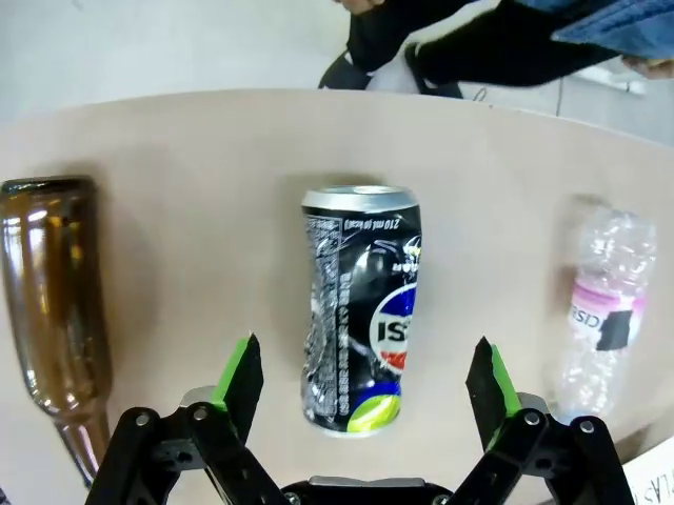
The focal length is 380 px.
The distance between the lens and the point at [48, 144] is 15 centimetres.
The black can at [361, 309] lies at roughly 15 centimetres from the camera.
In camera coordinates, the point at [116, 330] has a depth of 18 centimetres.
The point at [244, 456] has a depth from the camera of 8 centimetres.
